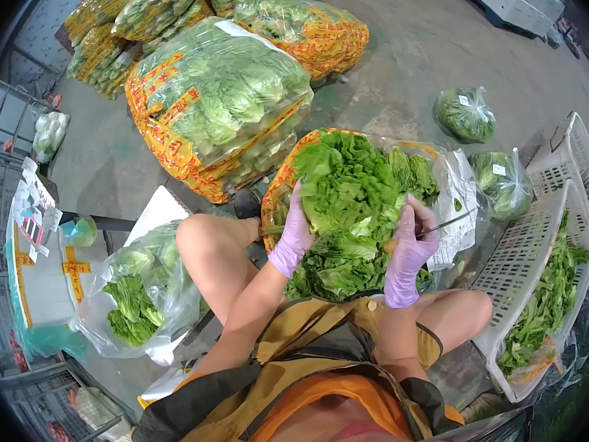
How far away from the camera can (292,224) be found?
0.370 m

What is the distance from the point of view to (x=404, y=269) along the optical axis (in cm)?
28.0

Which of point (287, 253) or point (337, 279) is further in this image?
point (337, 279)

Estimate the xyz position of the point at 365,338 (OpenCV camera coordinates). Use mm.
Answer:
(164, 274, 456)

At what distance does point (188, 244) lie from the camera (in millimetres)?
374

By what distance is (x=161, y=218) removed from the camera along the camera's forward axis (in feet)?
2.389

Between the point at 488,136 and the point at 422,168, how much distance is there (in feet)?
1.346

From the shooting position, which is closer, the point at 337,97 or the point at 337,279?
the point at 337,279

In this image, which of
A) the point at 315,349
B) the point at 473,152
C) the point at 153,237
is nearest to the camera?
the point at 315,349

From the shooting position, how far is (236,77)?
0.425 metres

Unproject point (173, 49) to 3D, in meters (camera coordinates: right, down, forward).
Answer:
(-0.357, -0.496, 0.441)

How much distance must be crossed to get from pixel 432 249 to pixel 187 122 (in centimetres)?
52.1

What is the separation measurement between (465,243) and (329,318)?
1.941 feet

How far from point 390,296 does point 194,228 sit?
355 mm

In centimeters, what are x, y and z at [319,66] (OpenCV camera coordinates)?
(8.1, -52.6, 63.8)

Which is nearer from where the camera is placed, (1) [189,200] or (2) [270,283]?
(2) [270,283]

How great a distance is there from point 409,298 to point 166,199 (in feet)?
2.618

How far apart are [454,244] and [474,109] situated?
54.5 cm

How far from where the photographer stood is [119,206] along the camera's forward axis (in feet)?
3.169

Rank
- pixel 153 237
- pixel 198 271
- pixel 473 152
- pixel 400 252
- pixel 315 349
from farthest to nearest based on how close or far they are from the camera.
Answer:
pixel 473 152
pixel 153 237
pixel 315 349
pixel 198 271
pixel 400 252

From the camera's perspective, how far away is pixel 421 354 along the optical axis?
389 millimetres

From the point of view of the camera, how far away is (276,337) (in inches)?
16.44

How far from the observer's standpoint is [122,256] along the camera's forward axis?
55.8cm
